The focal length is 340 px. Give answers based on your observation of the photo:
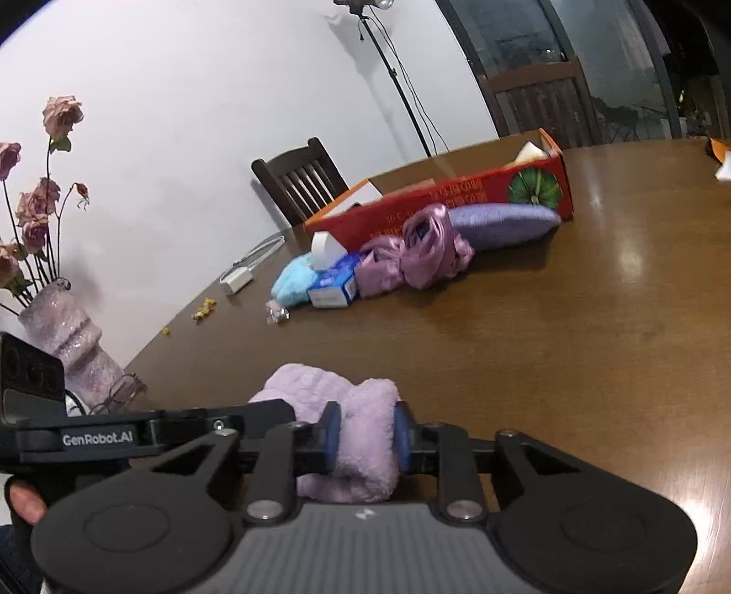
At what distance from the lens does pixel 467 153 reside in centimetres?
48.3

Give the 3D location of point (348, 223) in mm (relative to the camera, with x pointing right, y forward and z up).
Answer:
(-22, 399, 130)

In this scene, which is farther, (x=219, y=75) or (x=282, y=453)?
(x=219, y=75)

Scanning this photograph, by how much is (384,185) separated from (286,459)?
581 mm

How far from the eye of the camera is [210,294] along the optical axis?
2.315 feet

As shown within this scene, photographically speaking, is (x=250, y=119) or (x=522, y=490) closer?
(x=522, y=490)

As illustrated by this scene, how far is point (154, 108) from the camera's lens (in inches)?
25.34

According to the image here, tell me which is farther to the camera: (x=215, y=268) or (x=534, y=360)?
(x=215, y=268)

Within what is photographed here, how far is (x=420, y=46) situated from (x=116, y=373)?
2.021 m

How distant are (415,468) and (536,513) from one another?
4.6 cm

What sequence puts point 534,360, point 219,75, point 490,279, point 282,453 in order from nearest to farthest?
point 282,453 → point 534,360 → point 490,279 → point 219,75

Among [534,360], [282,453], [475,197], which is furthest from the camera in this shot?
[475,197]

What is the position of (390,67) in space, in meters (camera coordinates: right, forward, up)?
(0.132, 1.451, 1.444)

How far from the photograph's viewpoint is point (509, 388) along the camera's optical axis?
0.175 meters

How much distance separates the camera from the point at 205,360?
0.404 m

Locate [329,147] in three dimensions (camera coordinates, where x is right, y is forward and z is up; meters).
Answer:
(-0.159, 1.303, 0.786)

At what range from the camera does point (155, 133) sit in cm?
66.1

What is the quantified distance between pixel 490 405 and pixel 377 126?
6.320 feet

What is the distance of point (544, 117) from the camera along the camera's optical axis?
965 millimetres

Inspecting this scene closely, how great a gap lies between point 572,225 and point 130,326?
820mm

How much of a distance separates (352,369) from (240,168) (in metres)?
0.926

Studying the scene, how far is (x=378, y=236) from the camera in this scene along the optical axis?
394 mm

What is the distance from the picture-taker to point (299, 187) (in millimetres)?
1056
